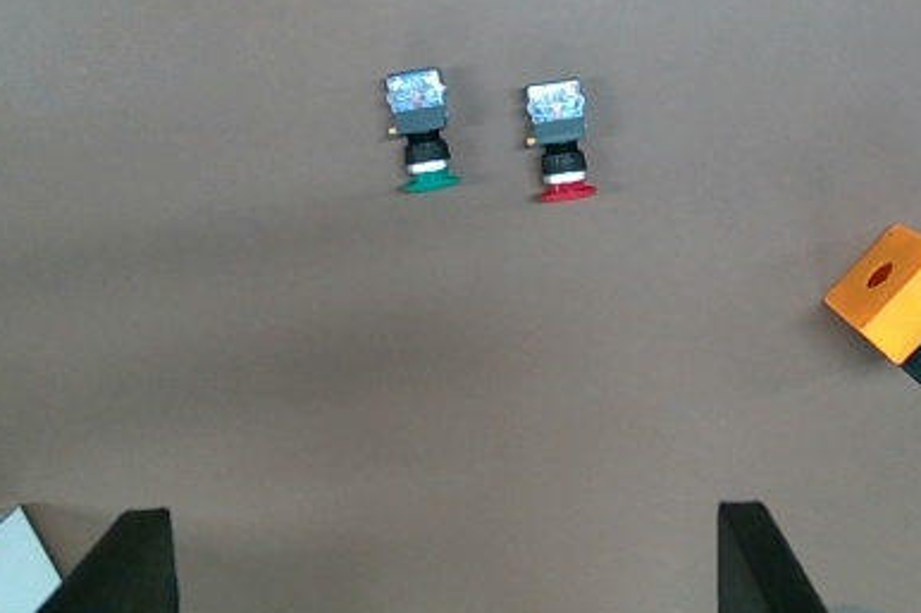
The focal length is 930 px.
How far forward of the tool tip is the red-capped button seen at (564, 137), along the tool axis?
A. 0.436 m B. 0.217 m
A. 0.436 m

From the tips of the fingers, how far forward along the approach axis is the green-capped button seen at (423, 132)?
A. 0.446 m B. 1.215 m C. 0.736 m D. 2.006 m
A. 0.446 m

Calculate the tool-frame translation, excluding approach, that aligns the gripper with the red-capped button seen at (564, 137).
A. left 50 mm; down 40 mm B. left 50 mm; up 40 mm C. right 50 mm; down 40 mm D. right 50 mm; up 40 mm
D. right 50 mm; up 40 mm

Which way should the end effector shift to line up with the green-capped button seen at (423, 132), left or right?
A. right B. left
B. left

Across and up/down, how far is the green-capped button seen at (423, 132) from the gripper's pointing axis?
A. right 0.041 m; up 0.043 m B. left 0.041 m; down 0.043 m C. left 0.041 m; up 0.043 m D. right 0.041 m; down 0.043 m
C. left 0.041 m; up 0.043 m

